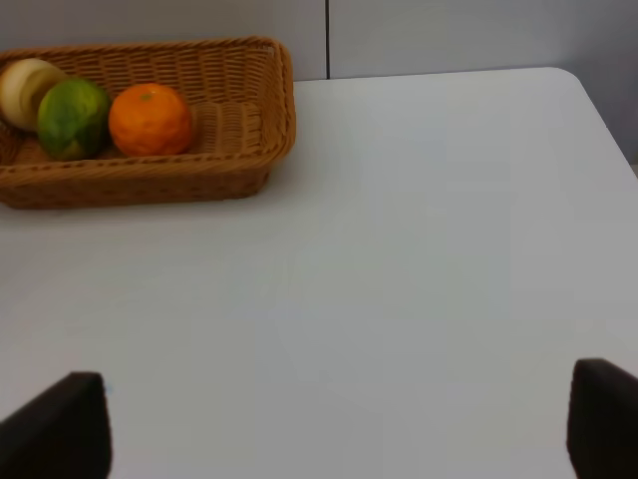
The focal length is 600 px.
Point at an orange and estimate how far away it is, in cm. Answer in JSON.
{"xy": [150, 117], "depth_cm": 52.7}
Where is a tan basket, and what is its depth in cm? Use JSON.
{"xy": [235, 80], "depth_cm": 61.7}
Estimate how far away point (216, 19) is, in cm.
61.5
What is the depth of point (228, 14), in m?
0.61
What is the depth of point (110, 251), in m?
0.51
